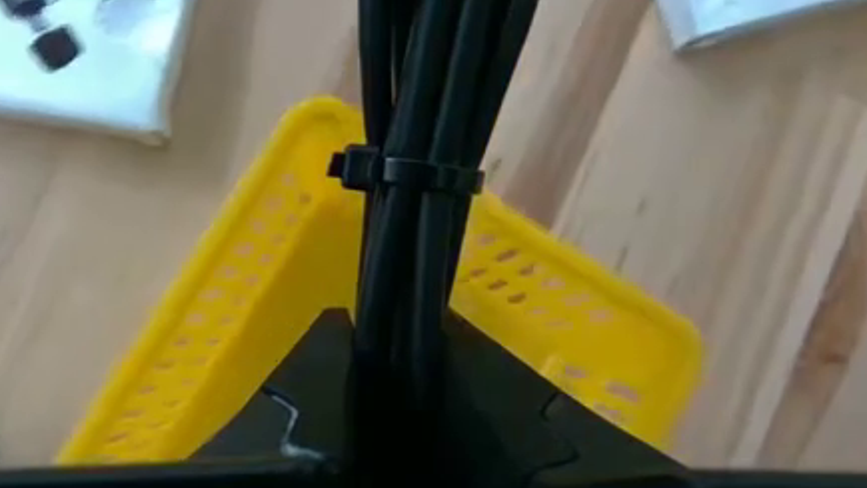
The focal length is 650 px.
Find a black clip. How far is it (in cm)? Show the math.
Position in the image: (366, 169)
Opposite edges: (331, 163), (481, 182)
Size in the image = sqrt((481 - 331)^2 + (182 - 163)^2) = 151 px
Real size ≈ 2.1 cm
Distance = focal length * real size / size in the image = 650 * 2.1 / 151 = 9.0 cm
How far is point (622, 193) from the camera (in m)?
0.214
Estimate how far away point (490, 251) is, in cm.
15.4
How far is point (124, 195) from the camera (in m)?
0.210
